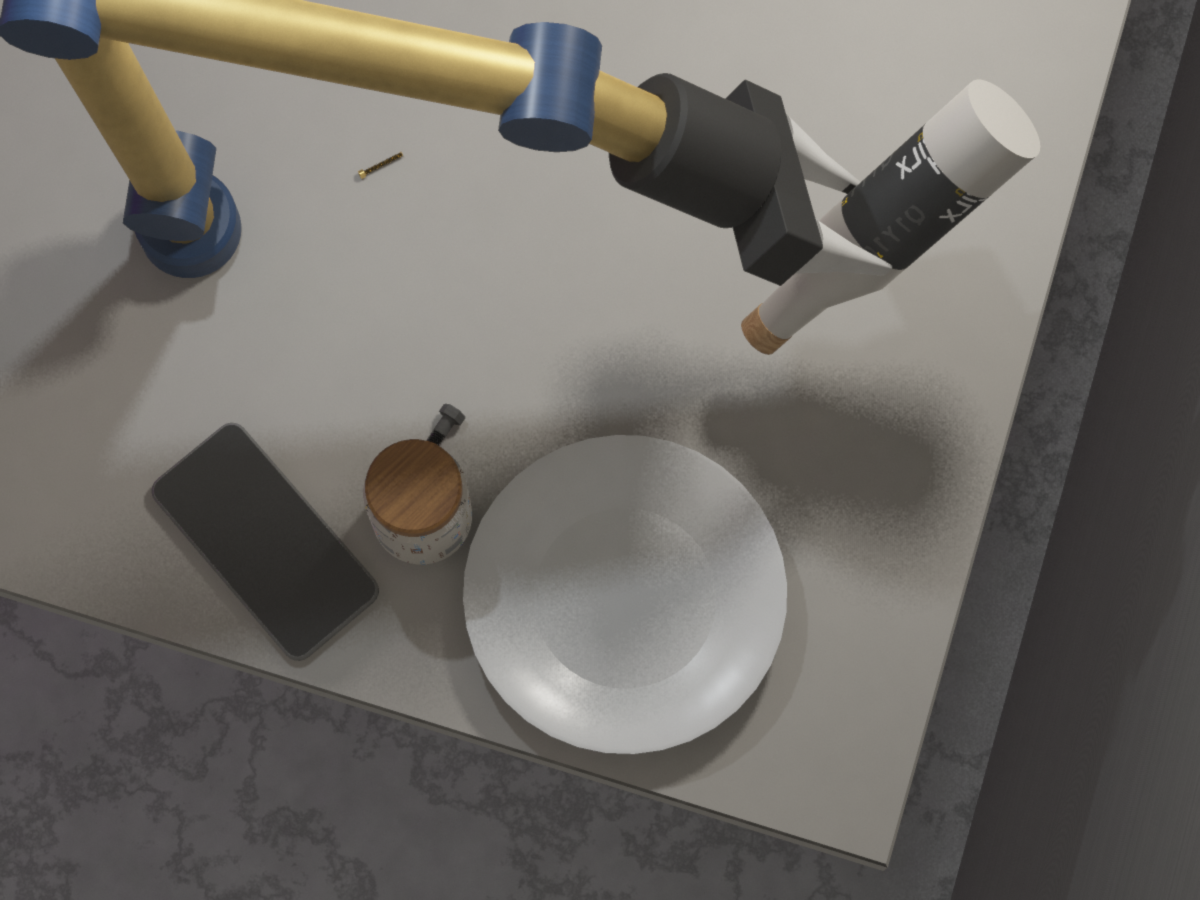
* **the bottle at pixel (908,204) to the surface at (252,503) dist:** 0.48 m.
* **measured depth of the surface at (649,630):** 1.70 m.
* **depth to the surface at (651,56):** 1.80 m.
